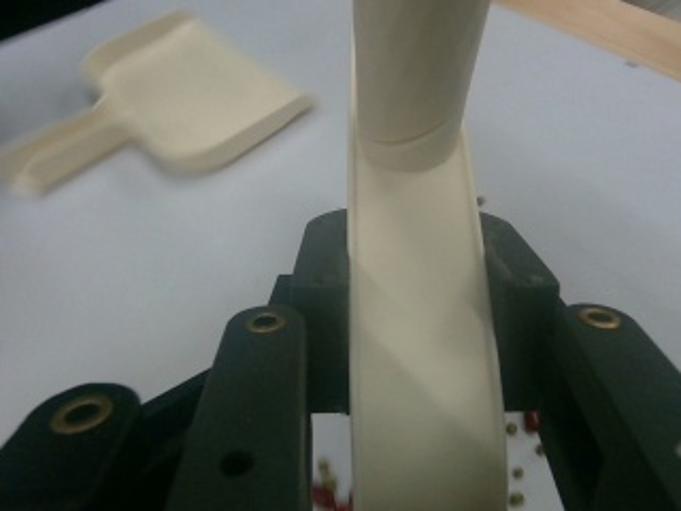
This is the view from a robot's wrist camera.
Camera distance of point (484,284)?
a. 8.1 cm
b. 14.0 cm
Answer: a
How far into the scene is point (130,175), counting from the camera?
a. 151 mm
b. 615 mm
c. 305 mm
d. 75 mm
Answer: c
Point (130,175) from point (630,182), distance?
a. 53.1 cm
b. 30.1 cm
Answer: b
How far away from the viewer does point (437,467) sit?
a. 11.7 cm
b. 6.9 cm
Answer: b
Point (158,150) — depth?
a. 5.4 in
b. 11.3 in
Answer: b
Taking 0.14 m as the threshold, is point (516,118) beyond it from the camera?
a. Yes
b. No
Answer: a
